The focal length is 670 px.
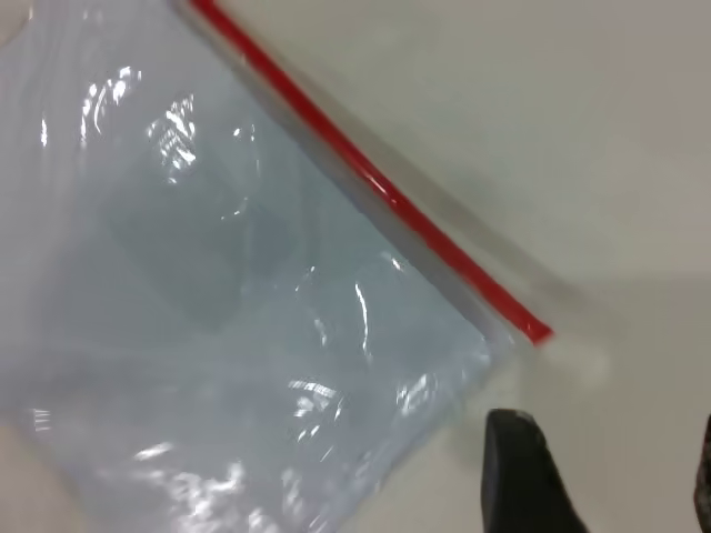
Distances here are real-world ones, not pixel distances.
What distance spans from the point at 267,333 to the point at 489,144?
0.146 m

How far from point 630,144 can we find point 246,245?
19.4 centimetres

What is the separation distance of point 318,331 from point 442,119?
4.85 inches

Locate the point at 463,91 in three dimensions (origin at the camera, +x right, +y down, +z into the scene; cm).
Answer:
(5.6, -8.9, 33.4)

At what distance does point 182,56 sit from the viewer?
36.6 cm

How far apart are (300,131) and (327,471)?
174 millimetres

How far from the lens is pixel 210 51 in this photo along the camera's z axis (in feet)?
1.191

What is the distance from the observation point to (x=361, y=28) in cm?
34.5

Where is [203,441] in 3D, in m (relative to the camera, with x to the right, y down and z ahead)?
(-0.076, 0.088, 0.352)

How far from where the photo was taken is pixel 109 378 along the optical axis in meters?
0.364

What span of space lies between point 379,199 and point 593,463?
0.162 metres

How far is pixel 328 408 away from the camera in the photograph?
34.0cm

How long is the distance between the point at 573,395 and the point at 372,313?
0.102m

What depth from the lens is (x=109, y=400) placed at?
364 millimetres

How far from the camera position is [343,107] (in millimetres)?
346

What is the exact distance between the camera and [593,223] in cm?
32.0

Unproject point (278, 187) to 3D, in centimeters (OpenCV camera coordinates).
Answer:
(-3.7, -4.4, 34.9)

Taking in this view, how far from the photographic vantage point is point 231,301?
352 millimetres
